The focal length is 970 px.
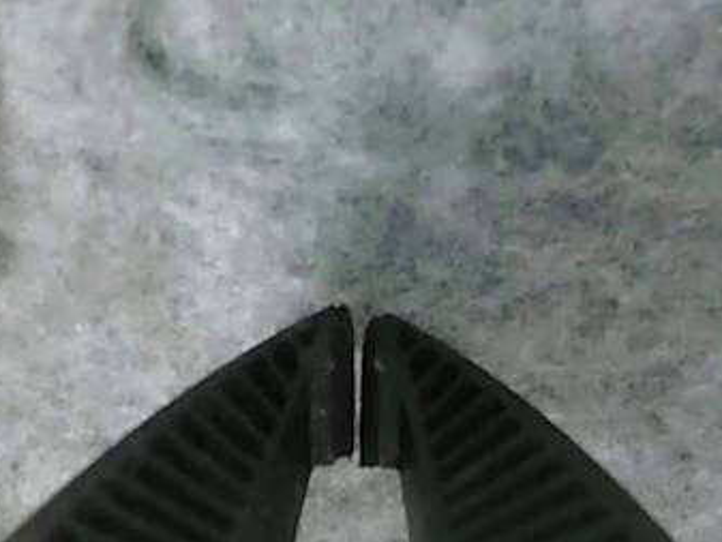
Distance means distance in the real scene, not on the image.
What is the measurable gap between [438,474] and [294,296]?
0.036 meters

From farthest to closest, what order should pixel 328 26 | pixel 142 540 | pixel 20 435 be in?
pixel 20 435 > pixel 328 26 > pixel 142 540

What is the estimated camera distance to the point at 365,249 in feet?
0.408

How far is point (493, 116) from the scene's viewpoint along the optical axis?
0.382 ft

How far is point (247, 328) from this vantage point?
0.130 metres

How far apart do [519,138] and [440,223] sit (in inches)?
0.58

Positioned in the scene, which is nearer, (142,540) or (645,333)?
(142,540)

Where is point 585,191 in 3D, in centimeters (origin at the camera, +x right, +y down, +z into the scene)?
(2.8, -1.0, 12.0)

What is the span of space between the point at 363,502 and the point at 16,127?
0.226 ft

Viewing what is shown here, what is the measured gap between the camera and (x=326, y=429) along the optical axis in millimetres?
112

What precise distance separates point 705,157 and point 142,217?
0.071 metres

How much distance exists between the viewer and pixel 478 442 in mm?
105

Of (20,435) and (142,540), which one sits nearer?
(142,540)

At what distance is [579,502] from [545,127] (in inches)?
1.76

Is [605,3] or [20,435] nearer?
[605,3]

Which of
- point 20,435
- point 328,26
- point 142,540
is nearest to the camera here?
point 142,540

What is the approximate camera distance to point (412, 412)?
10.8cm

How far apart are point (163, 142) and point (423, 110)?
0.032 meters

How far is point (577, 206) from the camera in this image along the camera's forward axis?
12.1 centimetres

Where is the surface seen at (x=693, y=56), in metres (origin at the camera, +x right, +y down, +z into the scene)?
(0.039, -0.025, 0.113)

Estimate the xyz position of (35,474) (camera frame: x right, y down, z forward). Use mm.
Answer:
(-45, 28, 140)

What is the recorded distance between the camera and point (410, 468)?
106mm

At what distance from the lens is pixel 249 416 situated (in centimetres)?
10.8
